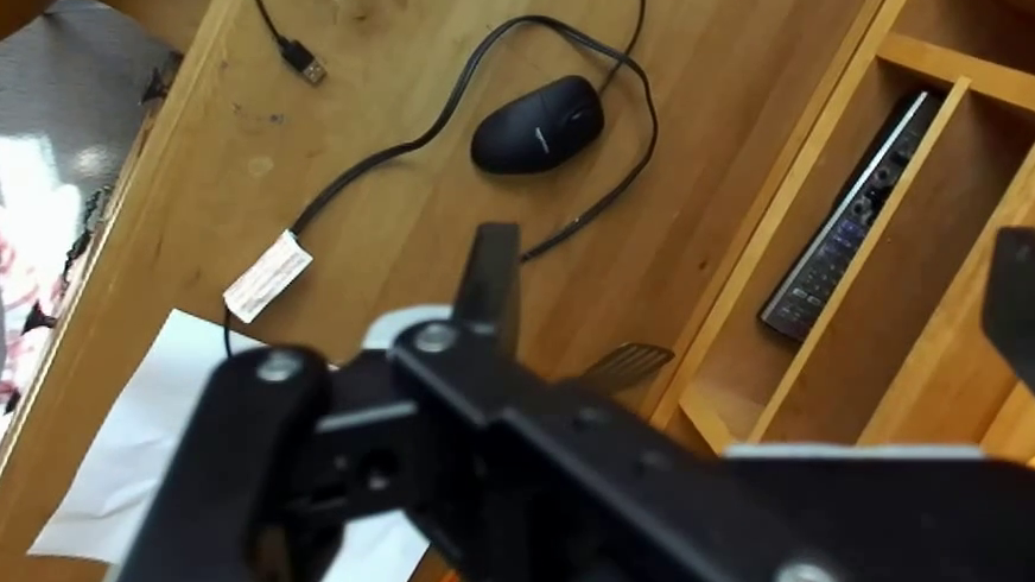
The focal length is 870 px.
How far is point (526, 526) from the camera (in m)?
0.10
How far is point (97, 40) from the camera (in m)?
1.23
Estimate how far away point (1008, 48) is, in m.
0.59
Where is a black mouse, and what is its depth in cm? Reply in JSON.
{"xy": [545, 126], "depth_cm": 65.0}
